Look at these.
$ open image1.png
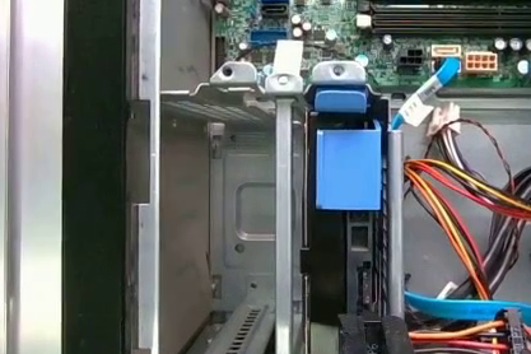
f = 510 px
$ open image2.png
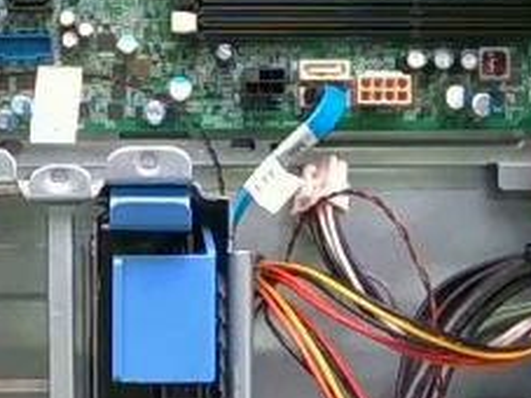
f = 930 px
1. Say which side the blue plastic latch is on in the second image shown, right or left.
Left
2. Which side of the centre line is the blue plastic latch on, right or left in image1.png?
Right
